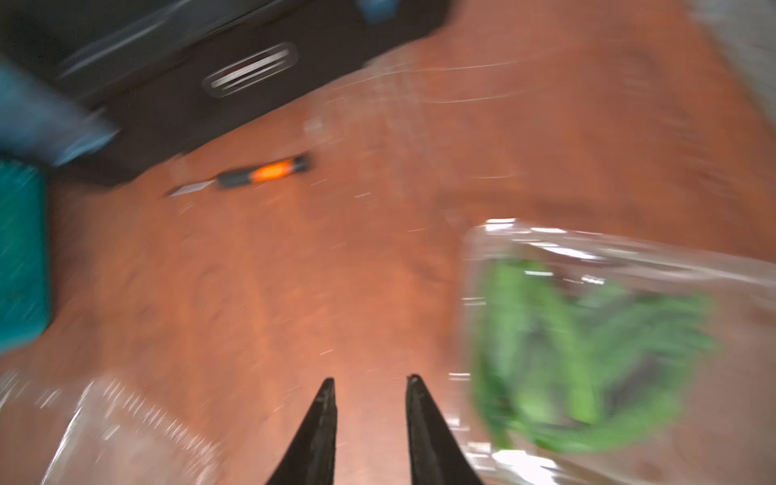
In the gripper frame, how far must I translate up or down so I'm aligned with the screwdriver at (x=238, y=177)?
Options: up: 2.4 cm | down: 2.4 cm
up: 2.4 cm
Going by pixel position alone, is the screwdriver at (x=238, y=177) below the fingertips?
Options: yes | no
no
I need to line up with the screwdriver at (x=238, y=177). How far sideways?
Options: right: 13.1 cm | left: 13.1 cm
left: 13.1 cm
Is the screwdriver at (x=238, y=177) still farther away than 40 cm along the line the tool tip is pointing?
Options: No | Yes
No
